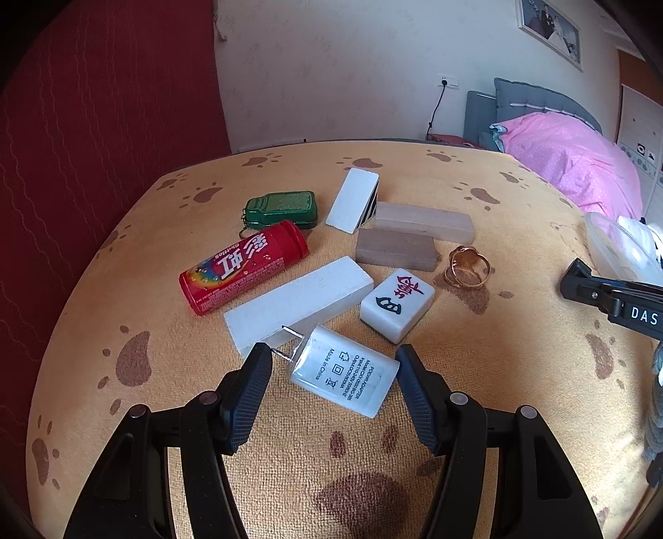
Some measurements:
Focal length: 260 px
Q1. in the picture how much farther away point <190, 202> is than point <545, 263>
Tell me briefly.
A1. The gap is 9.6 centimetres.

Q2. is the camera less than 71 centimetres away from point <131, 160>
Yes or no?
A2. Yes.

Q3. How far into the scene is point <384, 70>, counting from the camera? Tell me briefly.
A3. It's roughly 108.3 centimetres from the lens.

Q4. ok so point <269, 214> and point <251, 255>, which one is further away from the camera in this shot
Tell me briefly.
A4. Point <269, 214> is further.

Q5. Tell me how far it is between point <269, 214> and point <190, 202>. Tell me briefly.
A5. It comes to 15.3 centimetres.

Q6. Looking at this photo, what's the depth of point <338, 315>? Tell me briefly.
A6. Around 15.5 centimetres.

